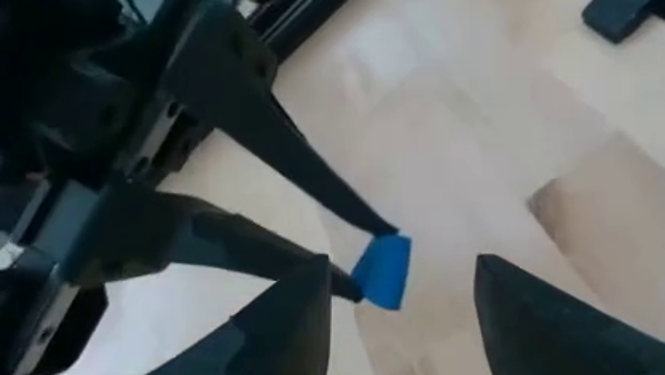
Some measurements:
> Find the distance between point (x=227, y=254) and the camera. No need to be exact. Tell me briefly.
Estimated at 0.15 m.
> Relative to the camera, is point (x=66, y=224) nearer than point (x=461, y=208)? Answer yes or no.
Yes
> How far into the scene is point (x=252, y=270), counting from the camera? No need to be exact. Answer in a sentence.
I'd estimate 0.15 m.
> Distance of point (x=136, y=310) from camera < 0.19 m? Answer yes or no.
No
